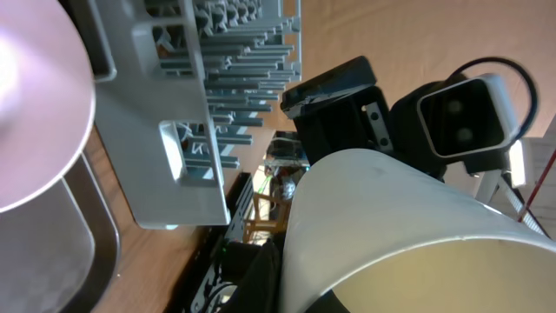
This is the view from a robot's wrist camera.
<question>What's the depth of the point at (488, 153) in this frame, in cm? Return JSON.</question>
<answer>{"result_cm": 16.4}</answer>
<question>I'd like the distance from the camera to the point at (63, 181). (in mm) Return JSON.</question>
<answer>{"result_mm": 206}</answer>
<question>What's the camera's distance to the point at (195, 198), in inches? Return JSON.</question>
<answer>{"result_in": 10.2}</answer>
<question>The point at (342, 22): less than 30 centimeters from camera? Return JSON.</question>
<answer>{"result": false}</answer>
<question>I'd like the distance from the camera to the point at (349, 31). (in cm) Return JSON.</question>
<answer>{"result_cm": 74.8}</answer>
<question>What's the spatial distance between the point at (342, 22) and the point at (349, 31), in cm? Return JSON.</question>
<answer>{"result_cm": 3.1}</answer>
